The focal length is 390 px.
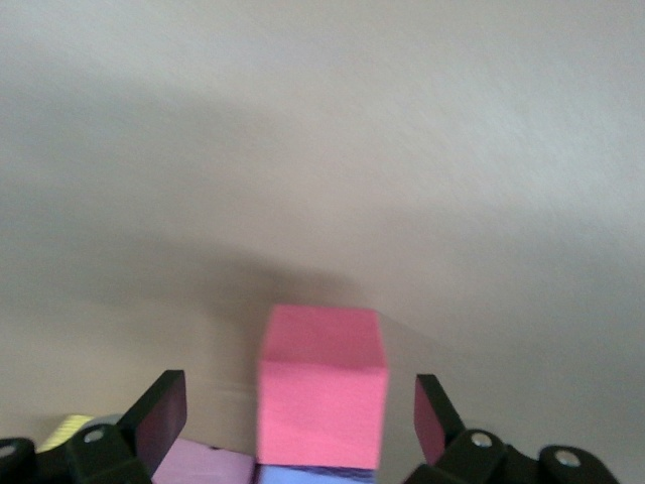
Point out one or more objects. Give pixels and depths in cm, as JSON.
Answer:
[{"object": "pink foam cube", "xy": [323, 399], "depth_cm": 16.7}]

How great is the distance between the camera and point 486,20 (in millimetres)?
188

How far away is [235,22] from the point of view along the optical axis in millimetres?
189

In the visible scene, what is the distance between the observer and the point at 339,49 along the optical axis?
0.192 m

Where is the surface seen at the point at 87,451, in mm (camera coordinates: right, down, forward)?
(-60, 52, 98)

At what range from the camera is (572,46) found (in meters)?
0.191

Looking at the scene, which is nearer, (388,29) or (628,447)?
(388,29)

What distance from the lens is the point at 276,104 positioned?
0.200 m

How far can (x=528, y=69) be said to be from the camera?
19.4 cm

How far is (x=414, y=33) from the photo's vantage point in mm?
190

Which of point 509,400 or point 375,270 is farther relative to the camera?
point 509,400

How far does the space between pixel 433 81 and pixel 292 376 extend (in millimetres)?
157

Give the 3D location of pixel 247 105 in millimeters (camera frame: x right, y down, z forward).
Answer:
(-40, -72, 200)

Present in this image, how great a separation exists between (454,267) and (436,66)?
108 millimetres

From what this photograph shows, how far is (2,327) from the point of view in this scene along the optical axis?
238mm

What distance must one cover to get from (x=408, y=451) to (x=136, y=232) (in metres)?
0.222

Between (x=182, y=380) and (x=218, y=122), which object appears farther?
(x=218, y=122)

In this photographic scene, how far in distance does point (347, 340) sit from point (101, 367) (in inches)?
6.58
